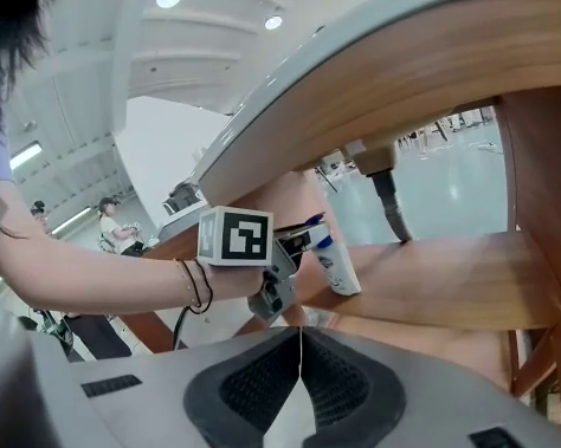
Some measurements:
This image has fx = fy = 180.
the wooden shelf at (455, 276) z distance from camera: 21.5 cm
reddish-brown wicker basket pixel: not in this picture
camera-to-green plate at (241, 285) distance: can't see any green plate
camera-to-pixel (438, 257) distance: 27.4 cm
